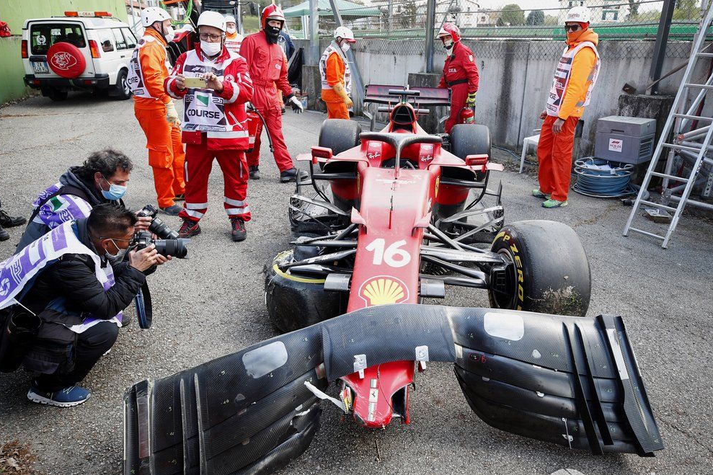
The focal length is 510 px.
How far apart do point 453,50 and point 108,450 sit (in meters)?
7.15

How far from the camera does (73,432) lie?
247cm

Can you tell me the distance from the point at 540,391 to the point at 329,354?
962 millimetres

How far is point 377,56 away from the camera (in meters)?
11.2

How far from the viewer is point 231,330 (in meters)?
3.36

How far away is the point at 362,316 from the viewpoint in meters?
2.29

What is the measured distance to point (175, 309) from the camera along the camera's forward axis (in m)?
3.65

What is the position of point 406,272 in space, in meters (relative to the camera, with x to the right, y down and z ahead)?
(0.27, 0.20, 2.82)

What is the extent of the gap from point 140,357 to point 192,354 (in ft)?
1.01

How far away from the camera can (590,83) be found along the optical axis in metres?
5.72

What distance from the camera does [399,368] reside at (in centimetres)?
225

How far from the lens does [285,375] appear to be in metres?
2.20

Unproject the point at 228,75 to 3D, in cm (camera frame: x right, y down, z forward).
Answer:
(-119, -150, 474)

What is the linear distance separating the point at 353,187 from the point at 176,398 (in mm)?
2891

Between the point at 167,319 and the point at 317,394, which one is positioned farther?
the point at 167,319

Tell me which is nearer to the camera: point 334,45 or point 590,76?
point 590,76

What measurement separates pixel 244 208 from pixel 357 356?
10.00 ft

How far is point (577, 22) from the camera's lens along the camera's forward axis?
5775mm

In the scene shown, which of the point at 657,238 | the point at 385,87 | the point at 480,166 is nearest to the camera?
the point at 480,166

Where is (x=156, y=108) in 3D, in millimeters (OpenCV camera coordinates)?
(-2030, -1308, 5173)

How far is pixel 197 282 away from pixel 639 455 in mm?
3156

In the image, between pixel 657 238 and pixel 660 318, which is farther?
pixel 657 238

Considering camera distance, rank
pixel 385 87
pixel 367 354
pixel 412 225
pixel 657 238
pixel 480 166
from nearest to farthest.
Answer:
pixel 367 354, pixel 412 225, pixel 480 166, pixel 657 238, pixel 385 87
